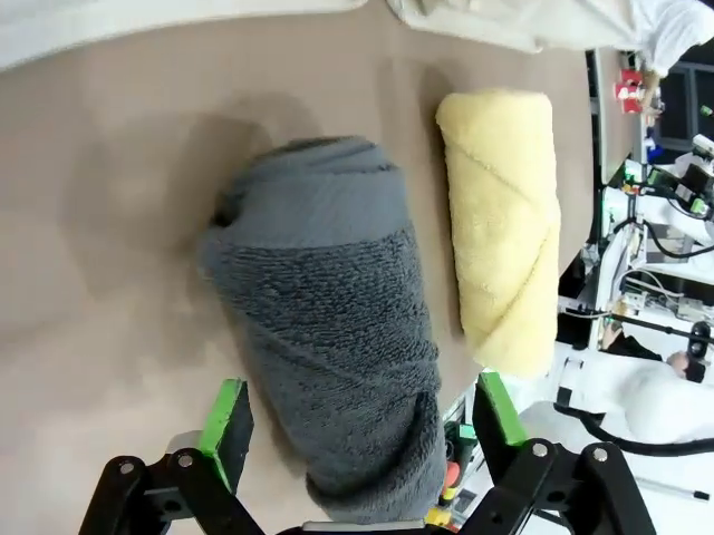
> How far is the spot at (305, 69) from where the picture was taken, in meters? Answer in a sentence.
That's 0.178 meters.
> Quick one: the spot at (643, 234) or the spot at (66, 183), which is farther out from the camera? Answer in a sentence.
The more distant is the spot at (643, 234).
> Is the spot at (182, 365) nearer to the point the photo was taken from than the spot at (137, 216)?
No.
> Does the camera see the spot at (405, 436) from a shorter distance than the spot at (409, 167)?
Yes.
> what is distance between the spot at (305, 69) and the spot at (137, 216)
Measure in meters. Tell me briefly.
Best guess: 0.105 meters.
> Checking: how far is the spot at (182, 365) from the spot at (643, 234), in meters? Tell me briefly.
2.665 meters
